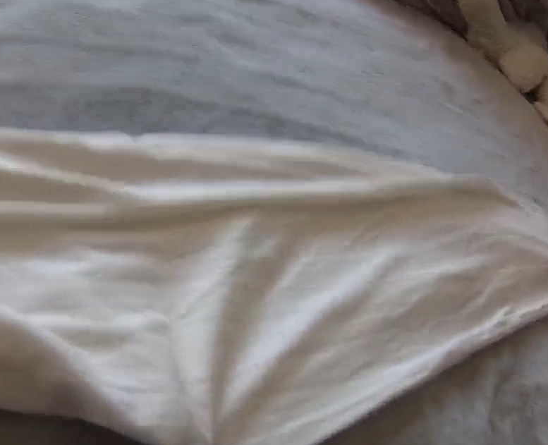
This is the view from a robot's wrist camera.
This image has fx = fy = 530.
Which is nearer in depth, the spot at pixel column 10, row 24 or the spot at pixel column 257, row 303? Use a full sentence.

In the comparison between the spot at pixel column 10, row 24 and the spot at pixel column 257, row 303, the closer to the camera is the spot at pixel column 257, row 303.

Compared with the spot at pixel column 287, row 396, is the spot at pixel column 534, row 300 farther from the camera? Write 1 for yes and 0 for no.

1

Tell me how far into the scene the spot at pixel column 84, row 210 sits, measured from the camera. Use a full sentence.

From where the picture was taken, the spot at pixel column 84, row 210 is about 19.7 cm away.

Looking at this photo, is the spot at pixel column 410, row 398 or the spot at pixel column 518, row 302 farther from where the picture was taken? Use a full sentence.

Between the spot at pixel column 410, row 398 and the spot at pixel column 518, row 302, the object deeper in the scene is the spot at pixel column 518, row 302.

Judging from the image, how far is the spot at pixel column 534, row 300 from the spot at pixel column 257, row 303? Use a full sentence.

The distance from the spot at pixel column 534, row 300 to the spot at pixel column 257, row 303 is 22.9 cm.

